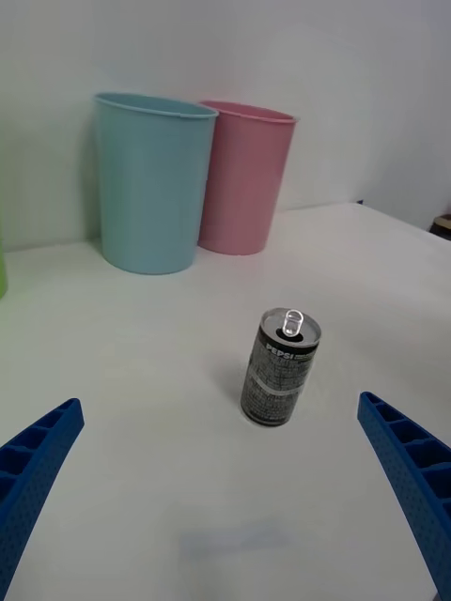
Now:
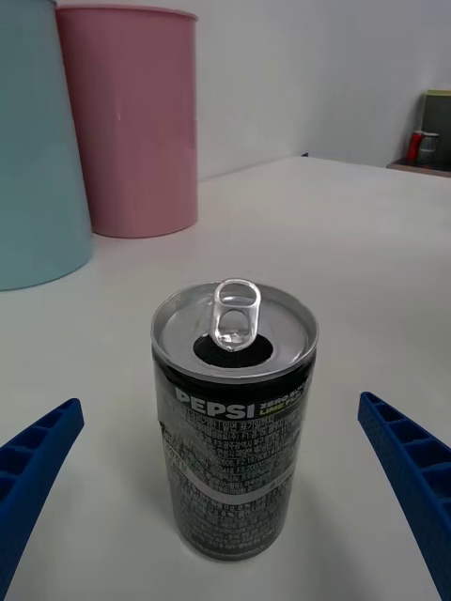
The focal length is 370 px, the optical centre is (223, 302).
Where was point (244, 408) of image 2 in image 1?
[289, 355]
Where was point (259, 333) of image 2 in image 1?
[299, 332]
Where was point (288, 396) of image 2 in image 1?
[305, 355]
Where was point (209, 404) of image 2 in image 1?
[278, 351]
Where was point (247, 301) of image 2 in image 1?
[297, 319]
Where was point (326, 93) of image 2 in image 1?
[390, 155]
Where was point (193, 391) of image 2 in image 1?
[273, 345]
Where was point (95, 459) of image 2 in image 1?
[203, 375]
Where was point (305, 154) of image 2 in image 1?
[360, 201]
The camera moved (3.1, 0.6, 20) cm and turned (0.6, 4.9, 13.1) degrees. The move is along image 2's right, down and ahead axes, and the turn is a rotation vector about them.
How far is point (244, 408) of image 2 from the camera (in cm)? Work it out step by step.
Match in image 1: (289, 355)
Lens distortion: small
With the camera's turn undone = (289, 355) rotated by (-0.6, -4.9, -13.1) degrees = (268, 346)
Parallax in y = 346 - 408 = -62 px
Pixels from centre = 346 - 302 = 44 px
Depth = (focal length · move down - pixels from centre · move ahead) / parallax = (370 · 0.6 - 44 · 20) / (-62) = (222 - 880) / (-62) = -658 / (-62) = 10.6 cm
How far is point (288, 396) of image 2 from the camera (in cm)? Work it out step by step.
Match in image 1: (305, 355)
Lens distortion: small
With the camera's turn undone = (305, 355) rotated by (-0.6, -4.9, -13.1) degrees = (283, 342)
Parallax in y = 342 - 396 = -54 px
Pixels from centre = 342 - 302 = 40 px
Depth = (focal length · move down - pixels from centre · move ahead) / parallax = (370 · 0.6 - 40 · 20) / (-54) = (222 - 800) / (-54) = -578 / (-54) = 10.7 cm
